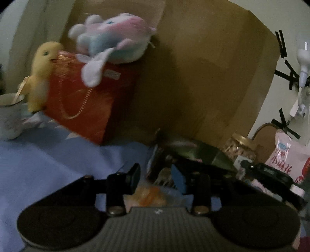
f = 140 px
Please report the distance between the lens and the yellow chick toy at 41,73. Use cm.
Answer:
Close to 26.8 cm.
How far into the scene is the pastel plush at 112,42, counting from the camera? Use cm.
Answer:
Approximately 23.2 cm.
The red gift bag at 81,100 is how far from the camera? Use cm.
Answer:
It's 29.2 cm away.
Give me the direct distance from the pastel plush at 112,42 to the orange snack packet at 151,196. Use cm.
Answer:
Looks like 28.8 cm.
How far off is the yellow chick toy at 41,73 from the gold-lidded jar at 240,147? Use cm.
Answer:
58.6 cm
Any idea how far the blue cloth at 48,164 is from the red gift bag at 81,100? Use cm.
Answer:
It's about 16.2 cm.
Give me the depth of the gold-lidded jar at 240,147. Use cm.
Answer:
It's 35.7 cm away.
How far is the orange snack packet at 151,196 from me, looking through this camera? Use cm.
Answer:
About 21.4 cm from the camera.
